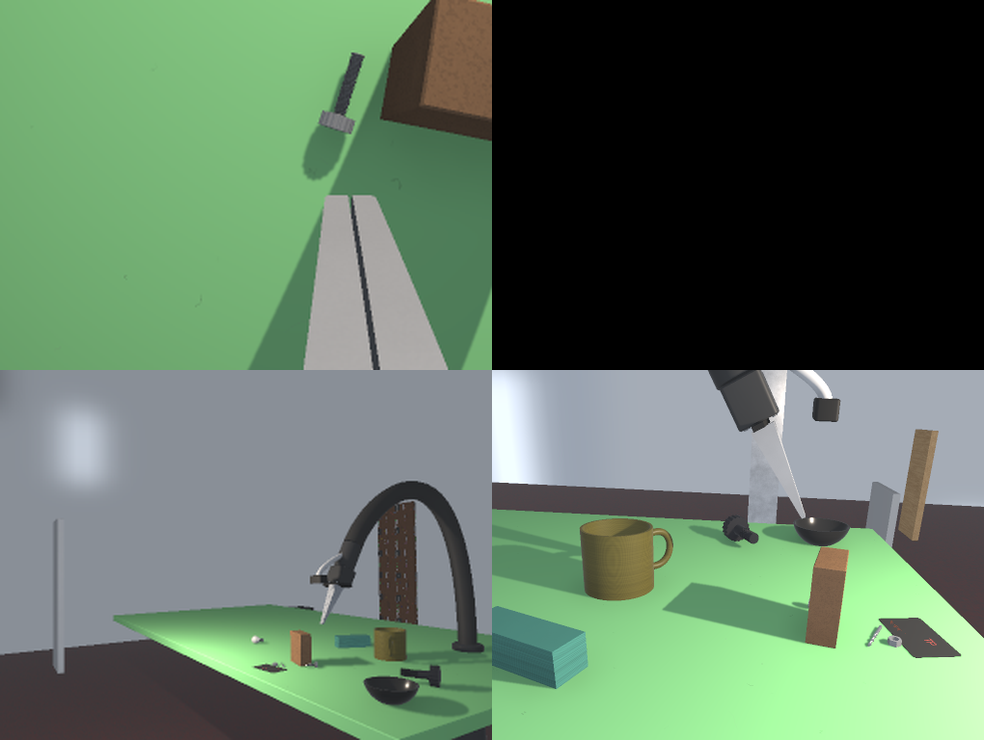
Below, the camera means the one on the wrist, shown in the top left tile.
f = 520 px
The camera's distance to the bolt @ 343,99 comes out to 0.209 m.
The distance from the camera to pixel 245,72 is 0.223 m.
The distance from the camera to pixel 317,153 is 0.222 m.
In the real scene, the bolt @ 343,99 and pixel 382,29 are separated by 0.037 m, point to point.
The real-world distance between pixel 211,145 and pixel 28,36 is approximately 0.107 m.
